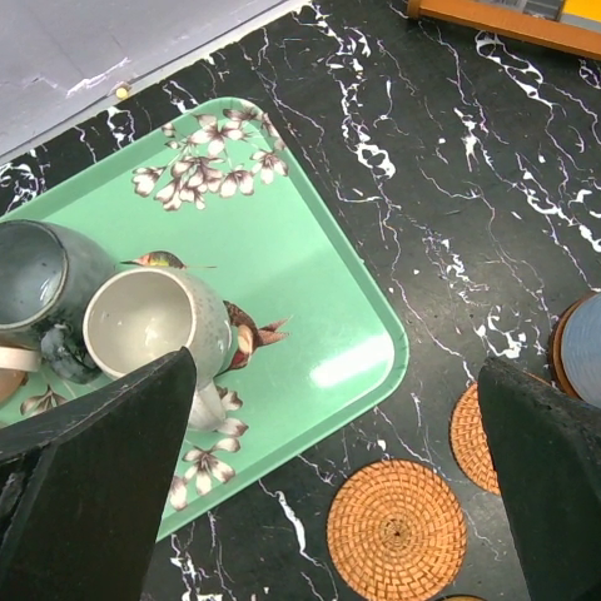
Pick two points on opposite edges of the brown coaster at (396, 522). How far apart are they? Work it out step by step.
Physical span ≈ 10.7 cm
Edge pixels: (327, 530), (465, 530)
Span in the image = 465 - 327 = 138 px
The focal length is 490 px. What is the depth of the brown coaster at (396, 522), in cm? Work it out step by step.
Depth = focal length * physical span / span in the image = 490 * 10.7 / 138 = 38.0 cm
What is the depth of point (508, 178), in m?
0.436
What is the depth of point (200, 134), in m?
0.452
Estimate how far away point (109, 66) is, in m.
0.466
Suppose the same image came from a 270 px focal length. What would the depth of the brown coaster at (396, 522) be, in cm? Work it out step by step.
Depth = focal length * physical span / span in the image = 270 * 10.7 / 138 = 20.9 cm
